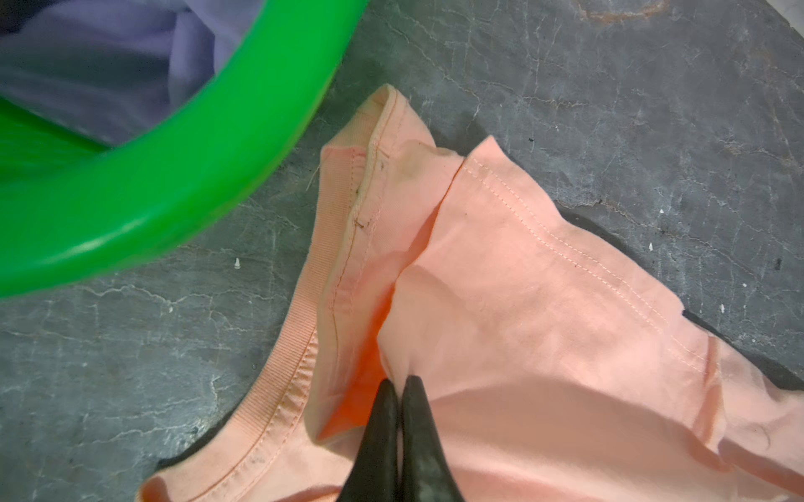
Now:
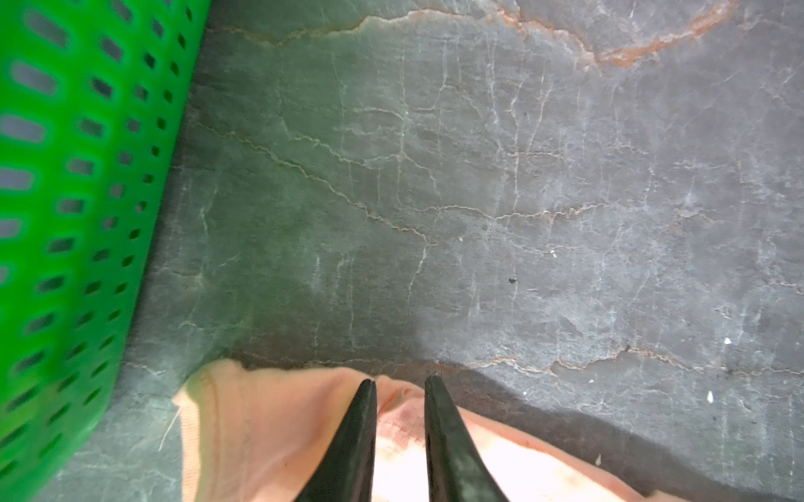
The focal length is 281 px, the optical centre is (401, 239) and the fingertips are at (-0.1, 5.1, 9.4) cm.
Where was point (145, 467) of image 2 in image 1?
[277, 212]
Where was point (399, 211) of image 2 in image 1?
[464, 78]
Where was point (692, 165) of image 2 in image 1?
[641, 93]
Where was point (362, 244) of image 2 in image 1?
[439, 93]
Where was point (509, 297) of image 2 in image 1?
[528, 150]
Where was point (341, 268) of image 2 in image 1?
[424, 106]
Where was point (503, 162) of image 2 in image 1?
[530, 64]
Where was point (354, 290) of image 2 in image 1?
[431, 122]
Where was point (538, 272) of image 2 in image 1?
[547, 138]
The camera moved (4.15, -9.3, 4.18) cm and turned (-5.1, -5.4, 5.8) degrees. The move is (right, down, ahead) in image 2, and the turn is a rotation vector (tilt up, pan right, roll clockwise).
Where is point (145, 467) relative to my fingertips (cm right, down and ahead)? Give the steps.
In image 1: (277, 212)
Lens distortion: small
With the camera's turn undone = (277, 212) rotated by (5.1, 5.4, -5.8) degrees = (303, 199)
Shift in y = 199 − 467 = -268 px
Pixels from centre = 199 − 239 = -40 px
Depth = (focal length × move down − pixels from centre × move ahead) / shift = (281 × (-9.3) − (-40) × 4.18) / (-268) = (-2613.3 − (-167.2)) / (-268) = -2446.1 / (-268) = 9.1 cm
Right of the camera ≈ -8.3 cm
Down from the camera ≈ 6.9 cm
From the fingertips = (right, down, depth) − fingertips = (-8.3, 6.9, 9.1) − (-0.1, 5.1, 9.4) = (-8.2, 1.8, -0.3) cm
Between the fingers? no
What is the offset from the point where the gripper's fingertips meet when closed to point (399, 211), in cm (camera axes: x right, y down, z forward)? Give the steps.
In image 1: (464, 78)
Lens distortion: small, but non-square pixels can throw off triangulation
Depth by eye ≈ 10.6 cm
Right of the camera = (x − centre x) × depth / focal length = (399 − 401) × 10.6 / 281 = -0.1 cm
Down from the camera = (y − centre y) × depth / focal length = (211 − 239) × 10.6 / 281 = -1.1 cm
From the fingertips = (right, down, depth) − fingertips = (-0.1, -1.1, 10.6) − (-0.1, 5.1, 9.4) = (0.0, -6.2, 1.2) cm
Between the fingers? no
